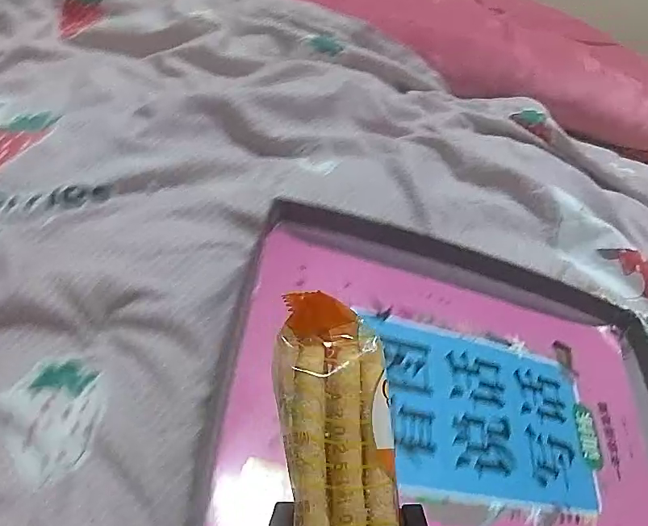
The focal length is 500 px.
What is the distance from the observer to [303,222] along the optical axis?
332mm

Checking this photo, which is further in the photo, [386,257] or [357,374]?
[386,257]

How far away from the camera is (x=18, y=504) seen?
168 mm

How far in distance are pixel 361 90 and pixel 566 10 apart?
2.489 meters

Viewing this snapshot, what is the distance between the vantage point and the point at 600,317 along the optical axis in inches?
14.07

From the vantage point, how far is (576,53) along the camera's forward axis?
0.751 metres

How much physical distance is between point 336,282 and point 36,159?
23.2 centimetres

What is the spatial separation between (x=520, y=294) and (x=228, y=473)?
0.252 metres

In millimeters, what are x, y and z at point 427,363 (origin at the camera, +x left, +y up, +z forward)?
(-62, -59, 289)

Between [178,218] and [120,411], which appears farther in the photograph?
[178,218]

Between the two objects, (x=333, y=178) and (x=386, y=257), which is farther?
(x=333, y=178)

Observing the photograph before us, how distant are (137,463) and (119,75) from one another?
36.7 cm

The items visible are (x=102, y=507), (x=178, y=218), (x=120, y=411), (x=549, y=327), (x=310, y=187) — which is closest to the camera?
(x=102, y=507)

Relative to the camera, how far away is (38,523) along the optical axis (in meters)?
0.164

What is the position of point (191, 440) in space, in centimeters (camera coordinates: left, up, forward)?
(6.3, -8.0, 21.7)

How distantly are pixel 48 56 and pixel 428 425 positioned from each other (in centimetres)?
50.1

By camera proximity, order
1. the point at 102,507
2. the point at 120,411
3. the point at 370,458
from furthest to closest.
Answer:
1. the point at 120,411
2. the point at 102,507
3. the point at 370,458

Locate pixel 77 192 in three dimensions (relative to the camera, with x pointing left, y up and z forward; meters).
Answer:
(0.160, 0.054, 0.299)

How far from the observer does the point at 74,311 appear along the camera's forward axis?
24.7 cm

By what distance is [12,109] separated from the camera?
0.376m

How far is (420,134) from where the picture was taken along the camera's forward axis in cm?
47.4

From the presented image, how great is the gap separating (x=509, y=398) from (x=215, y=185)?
0.248 m

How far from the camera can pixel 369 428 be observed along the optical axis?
101 mm
